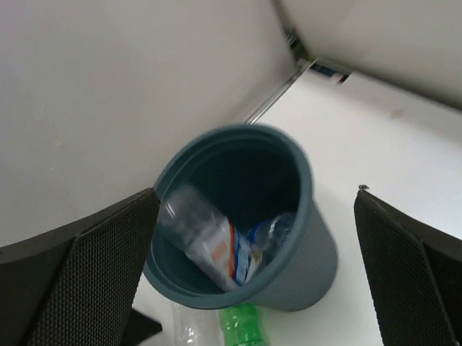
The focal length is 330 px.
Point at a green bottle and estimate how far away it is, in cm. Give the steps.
Location: (239, 320)
Opposite edges: (223, 336), (261, 329)
Size in pixels = √((261 − 223)² + (336 − 329)²) = 39 px
True size ≈ 5.7 cm
Distance = focal length × true size / size in pixels = 330 × 5.7 / 39 = 48.2 cm
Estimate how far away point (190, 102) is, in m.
0.733
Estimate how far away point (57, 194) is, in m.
0.649
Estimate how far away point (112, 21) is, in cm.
55.6
